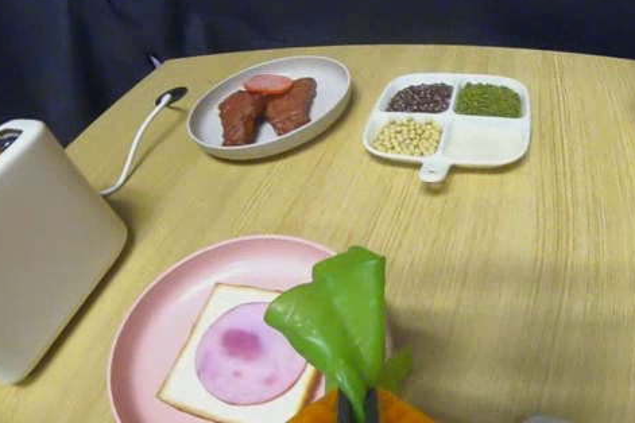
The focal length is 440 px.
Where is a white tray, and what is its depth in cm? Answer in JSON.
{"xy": [483, 144], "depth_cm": 40.1}
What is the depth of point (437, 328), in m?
0.294
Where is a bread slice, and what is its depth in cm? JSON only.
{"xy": [182, 389], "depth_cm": 25.3}
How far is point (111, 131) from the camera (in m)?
0.631
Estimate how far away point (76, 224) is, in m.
0.333
